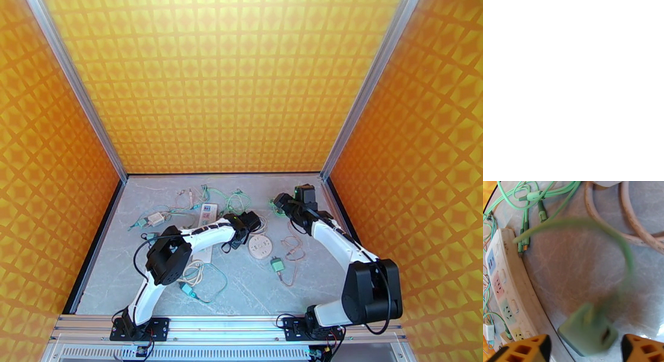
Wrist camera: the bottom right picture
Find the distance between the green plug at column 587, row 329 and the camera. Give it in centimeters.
9.7 centimeters.
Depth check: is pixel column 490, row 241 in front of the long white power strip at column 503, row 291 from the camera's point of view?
No.
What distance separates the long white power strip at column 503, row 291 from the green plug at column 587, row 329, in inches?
4.9 inches.
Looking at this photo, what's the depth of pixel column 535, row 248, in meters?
0.150 meters.
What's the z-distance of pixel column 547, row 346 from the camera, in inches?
3.2 inches.
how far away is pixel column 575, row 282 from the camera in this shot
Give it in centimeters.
12.6 centimeters.
